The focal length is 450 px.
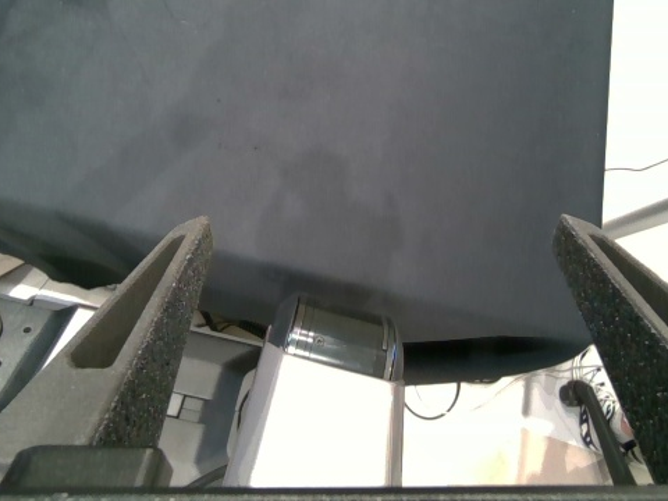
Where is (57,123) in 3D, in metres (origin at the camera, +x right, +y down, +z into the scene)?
(-0.243, -0.112, 0.399)

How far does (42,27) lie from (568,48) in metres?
0.546

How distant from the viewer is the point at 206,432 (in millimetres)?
363

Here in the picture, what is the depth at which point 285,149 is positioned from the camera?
428 mm

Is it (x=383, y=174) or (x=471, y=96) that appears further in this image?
(x=471, y=96)

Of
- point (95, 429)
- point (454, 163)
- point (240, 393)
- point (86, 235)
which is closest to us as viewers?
point (95, 429)

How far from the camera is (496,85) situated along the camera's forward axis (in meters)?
0.483

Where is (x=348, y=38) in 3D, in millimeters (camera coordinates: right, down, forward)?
(15, -220, 467)

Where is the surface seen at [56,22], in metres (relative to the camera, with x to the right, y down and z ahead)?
(-0.257, -0.211, 0.420)

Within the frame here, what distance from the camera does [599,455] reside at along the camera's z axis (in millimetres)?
1203

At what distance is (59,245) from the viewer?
43.6 centimetres

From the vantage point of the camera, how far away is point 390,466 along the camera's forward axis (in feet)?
0.786

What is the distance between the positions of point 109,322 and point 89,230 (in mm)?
357

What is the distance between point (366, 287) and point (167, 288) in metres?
0.325

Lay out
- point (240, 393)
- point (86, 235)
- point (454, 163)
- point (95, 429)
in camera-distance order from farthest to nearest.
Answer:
point (454, 163)
point (86, 235)
point (240, 393)
point (95, 429)

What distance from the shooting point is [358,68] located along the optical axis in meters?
0.461

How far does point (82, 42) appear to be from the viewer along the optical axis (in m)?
0.420

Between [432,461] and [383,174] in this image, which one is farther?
[432,461]

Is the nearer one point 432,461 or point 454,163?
point 454,163

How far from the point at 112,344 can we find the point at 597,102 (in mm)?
565

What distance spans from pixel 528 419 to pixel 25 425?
1.328 m

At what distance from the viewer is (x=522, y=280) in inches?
17.32

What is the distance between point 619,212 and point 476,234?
0.677 meters
